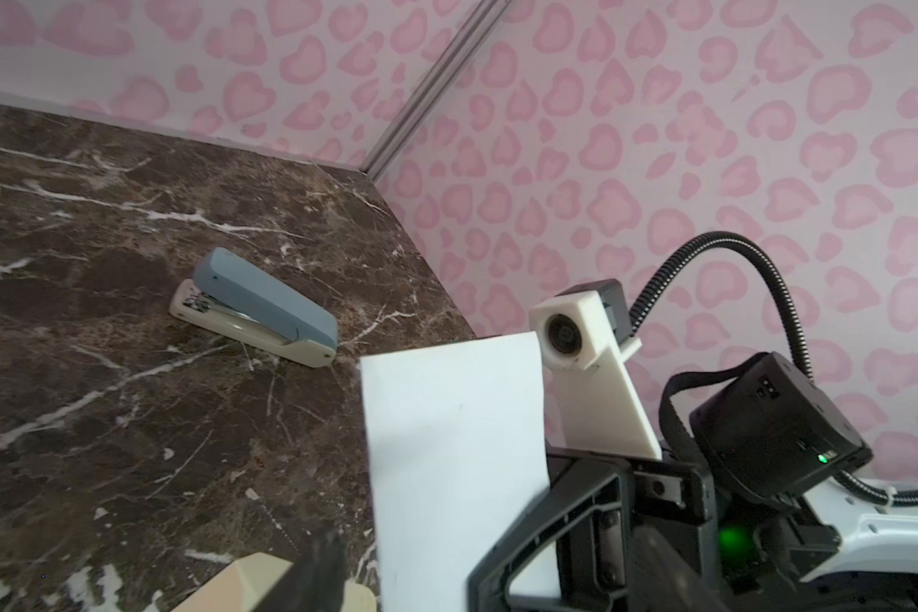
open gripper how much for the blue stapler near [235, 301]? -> Roughly 6.8 centimeters.
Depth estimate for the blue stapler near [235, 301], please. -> I'd estimate 39.1 centimeters.
